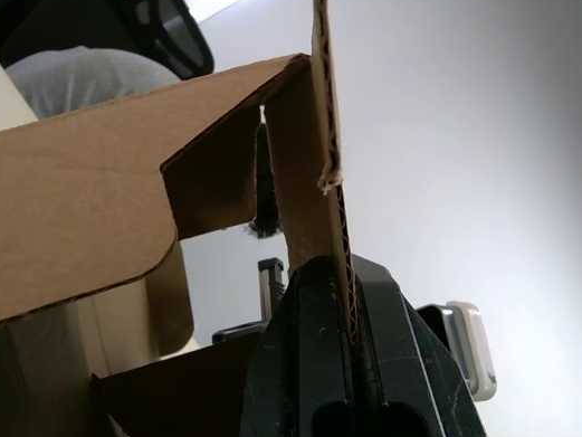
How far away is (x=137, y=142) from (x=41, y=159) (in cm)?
1.6

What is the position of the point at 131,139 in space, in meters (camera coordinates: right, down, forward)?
(-0.027, -0.013, 0.075)

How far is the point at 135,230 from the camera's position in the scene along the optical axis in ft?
0.216

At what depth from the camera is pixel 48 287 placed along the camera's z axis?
0.203 ft

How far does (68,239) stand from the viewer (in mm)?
65

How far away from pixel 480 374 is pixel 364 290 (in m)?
0.138

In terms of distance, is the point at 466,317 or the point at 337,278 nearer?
the point at 337,278

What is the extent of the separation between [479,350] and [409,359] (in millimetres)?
143

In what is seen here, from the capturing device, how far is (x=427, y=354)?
0.065 m

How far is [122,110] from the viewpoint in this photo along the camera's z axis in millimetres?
79

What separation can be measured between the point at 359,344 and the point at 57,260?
47mm

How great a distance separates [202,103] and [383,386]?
0.169 ft

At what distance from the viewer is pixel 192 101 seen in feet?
0.242

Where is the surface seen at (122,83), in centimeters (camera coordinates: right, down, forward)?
(-29.7, -23.8, 78.4)

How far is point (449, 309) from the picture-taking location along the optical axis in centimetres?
19.6

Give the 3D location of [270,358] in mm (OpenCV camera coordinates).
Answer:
(-3, 21, 65)

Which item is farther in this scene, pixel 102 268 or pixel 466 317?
pixel 466 317

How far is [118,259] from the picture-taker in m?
0.064

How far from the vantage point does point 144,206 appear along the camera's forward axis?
68 millimetres

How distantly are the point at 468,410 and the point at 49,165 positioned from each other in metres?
0.074
